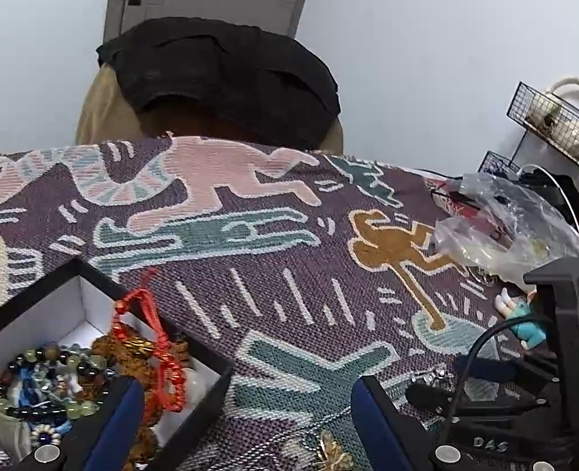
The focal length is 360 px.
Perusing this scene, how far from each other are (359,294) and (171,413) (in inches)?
8.77

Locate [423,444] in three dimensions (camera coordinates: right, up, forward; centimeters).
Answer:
(3.3, -4.7, 7.1)

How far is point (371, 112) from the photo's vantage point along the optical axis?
128.7 cm

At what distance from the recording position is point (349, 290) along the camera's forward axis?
1.075 feet

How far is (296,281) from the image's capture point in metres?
0.316

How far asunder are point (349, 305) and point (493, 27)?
1.004 metres

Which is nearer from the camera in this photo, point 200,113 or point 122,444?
point 122,444

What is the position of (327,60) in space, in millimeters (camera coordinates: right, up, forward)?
(184, 772, 1460)

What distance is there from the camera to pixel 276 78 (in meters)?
0.663

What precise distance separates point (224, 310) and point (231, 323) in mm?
13

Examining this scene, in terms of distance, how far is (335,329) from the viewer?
28.3cm

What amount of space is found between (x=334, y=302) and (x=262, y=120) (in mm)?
457

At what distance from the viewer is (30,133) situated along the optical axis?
128.8cm

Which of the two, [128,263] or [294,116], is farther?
[294,116]

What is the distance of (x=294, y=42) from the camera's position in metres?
0.727

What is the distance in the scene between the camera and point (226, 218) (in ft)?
1.193

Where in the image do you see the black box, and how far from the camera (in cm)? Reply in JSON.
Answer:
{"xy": [89, 376], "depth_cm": 15.8}

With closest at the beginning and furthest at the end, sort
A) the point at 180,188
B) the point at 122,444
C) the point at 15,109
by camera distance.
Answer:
1. the point at 122,444
2. the point at 180,188
3. the point at 15,109
